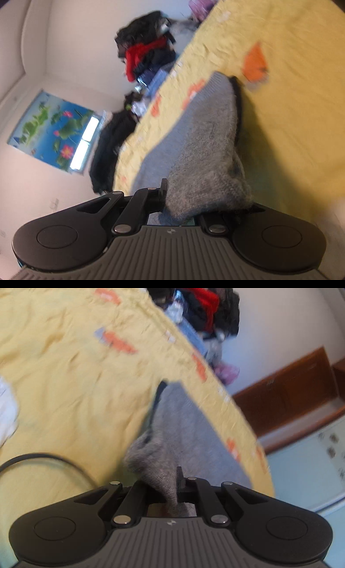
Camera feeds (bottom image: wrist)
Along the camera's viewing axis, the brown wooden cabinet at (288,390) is 205.6cm out.
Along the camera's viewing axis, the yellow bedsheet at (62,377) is 14.1cm out.
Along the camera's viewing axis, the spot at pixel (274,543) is 3.9cm out.
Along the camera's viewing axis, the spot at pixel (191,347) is 62.6cm out.
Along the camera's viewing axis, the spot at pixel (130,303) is 35.1cm out.
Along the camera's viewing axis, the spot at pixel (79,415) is 14.6cm out.
